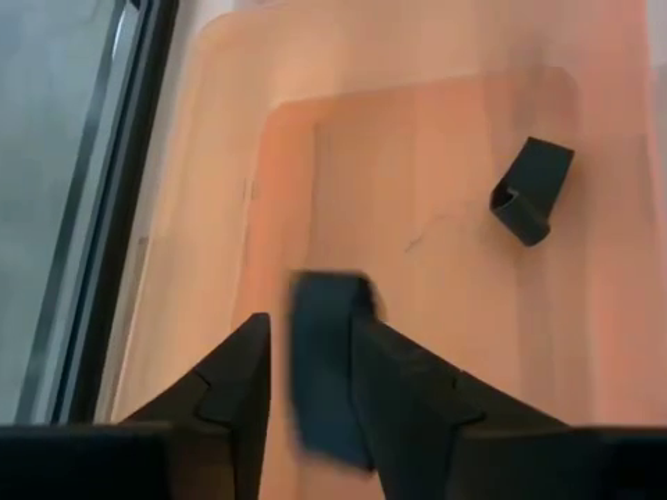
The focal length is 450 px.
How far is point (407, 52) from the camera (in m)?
0.249
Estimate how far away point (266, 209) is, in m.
0.260
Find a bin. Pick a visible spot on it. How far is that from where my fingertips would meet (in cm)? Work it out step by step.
Where the fingertips would meet: at (312, 332), depth ≈ 11.0 cm
Bin: at (357, 110), depth ≈ 25.3 cm
Forward = object depth - fingertip depth = 25.3 - 11.0 = 14.3 cm
Right of the fingertips ≈ 3.9 cm
Down from the fingertips ≈ -10.0 cm
Straight-line distance = sqrt(forward^2 + right^2 + down^2) = sqrt(14.3^2 + 3.9^2 + (-10.0)^2) = 17.9 cm
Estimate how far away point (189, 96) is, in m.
0.233
